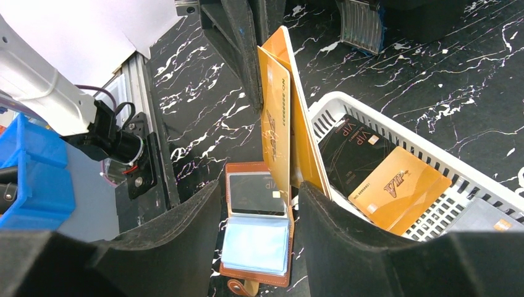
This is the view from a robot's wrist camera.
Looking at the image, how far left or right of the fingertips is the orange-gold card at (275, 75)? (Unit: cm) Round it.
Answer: right: 1
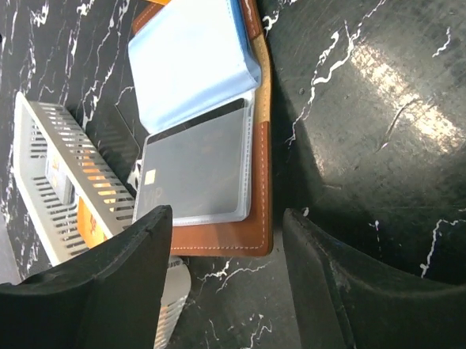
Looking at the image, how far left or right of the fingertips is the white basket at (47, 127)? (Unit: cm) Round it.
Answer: left: 15
